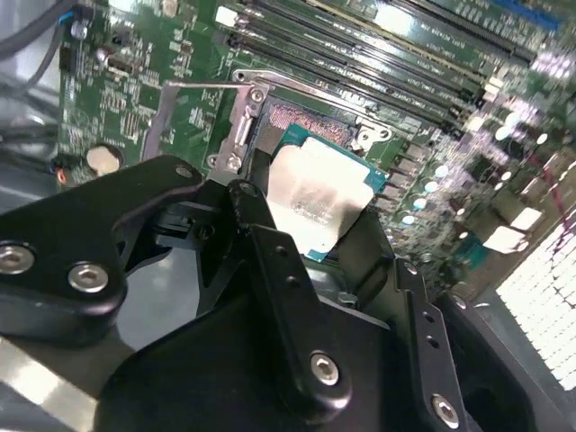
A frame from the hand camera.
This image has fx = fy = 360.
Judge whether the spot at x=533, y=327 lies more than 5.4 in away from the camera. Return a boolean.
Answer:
True
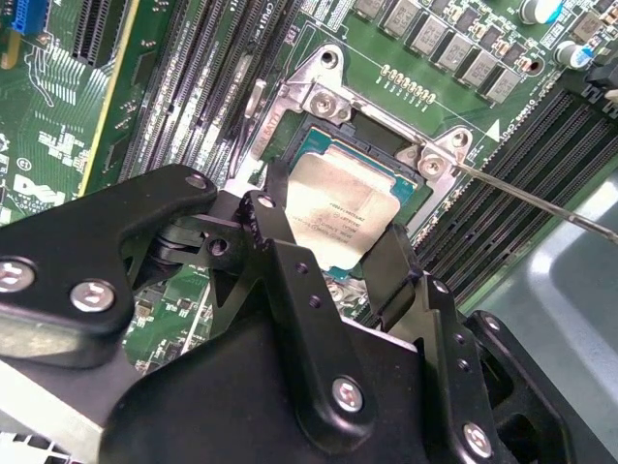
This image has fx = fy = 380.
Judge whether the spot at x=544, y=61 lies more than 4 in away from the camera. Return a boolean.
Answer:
True
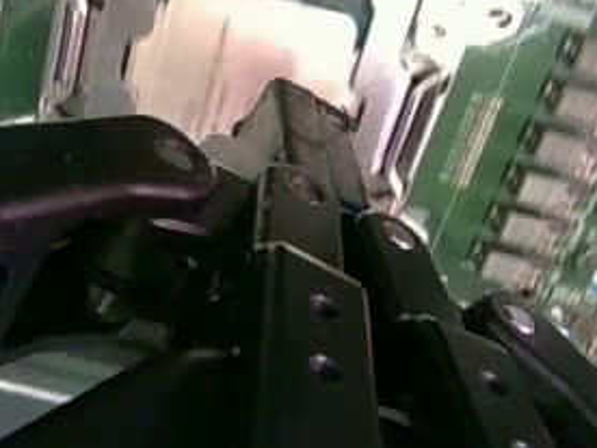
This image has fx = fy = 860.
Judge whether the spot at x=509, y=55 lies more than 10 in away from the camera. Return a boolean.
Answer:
False
